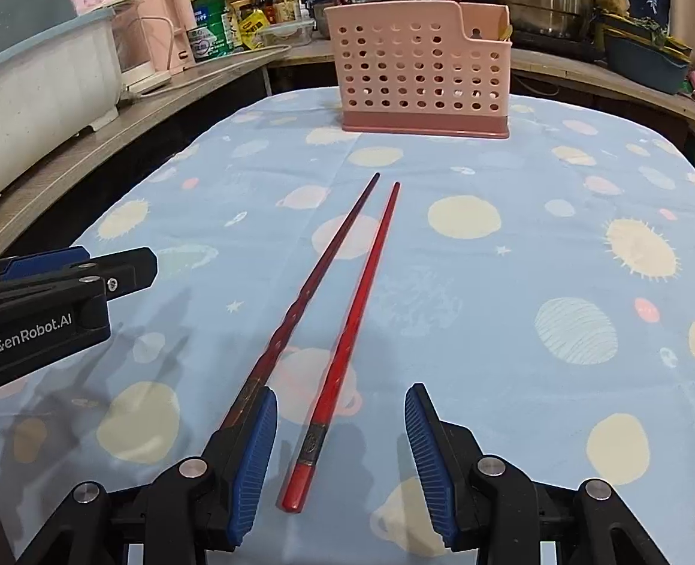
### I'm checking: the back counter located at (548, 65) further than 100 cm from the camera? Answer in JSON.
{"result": false}

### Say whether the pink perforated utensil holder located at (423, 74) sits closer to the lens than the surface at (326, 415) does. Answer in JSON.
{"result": false}

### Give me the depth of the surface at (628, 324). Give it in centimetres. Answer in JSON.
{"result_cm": 16.5}

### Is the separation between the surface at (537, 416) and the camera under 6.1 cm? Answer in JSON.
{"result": false}

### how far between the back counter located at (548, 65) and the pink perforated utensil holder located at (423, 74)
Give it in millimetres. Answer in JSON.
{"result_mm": 435}

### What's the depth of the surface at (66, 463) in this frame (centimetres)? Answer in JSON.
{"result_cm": 14.3}

